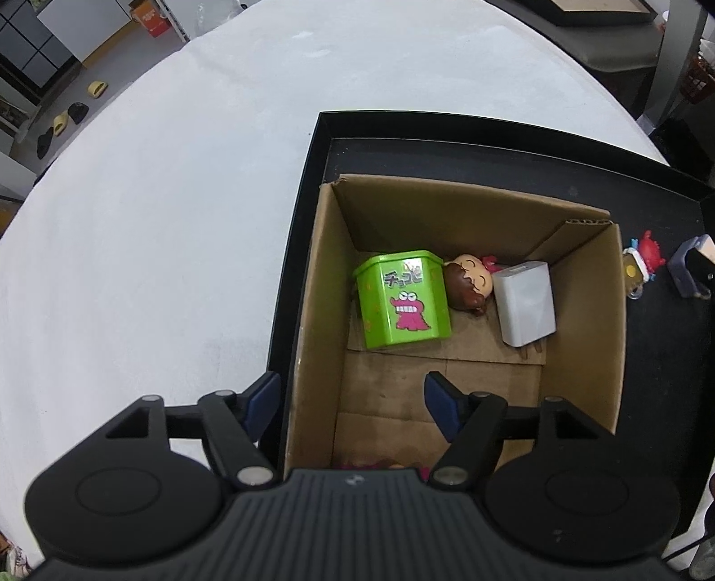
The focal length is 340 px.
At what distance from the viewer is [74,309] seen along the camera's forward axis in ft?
0.970

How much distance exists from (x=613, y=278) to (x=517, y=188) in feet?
0.440

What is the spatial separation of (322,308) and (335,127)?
0.180 m

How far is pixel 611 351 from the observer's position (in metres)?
0.125

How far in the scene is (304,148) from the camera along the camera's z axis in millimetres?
288

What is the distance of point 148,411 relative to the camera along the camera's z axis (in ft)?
0.258

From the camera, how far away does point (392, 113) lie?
0.776ft

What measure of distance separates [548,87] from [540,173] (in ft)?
0.424

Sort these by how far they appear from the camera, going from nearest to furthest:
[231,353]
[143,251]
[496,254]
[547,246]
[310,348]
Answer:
[310,348] → [547,246] → [496,254] → [231,353] → [143,251]

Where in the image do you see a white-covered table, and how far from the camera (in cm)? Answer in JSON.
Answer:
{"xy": [176, 223], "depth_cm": 29.2}

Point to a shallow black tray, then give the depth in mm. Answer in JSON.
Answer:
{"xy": [311, 178], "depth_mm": 255}

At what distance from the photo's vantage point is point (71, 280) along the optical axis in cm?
30.7

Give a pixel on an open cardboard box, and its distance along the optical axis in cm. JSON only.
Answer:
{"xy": [581, 349], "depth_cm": 15.3}

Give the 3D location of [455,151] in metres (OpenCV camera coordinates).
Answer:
(0.081, -0.116, 0.253)

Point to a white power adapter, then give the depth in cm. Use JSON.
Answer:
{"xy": [526, 304], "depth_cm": 18.4}

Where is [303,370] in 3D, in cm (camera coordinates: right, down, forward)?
(-2.4, 3.5, 14.2)

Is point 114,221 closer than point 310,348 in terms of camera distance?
No

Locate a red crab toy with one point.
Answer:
[646,257]

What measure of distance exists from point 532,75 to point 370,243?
0.908 ft

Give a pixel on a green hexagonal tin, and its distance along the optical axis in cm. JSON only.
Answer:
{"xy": [404, 299], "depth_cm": 17.7}

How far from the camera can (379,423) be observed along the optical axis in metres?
0.214

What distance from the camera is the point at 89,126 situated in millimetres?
386

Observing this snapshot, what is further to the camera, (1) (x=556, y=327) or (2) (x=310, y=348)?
(1) (x=556, y=327)
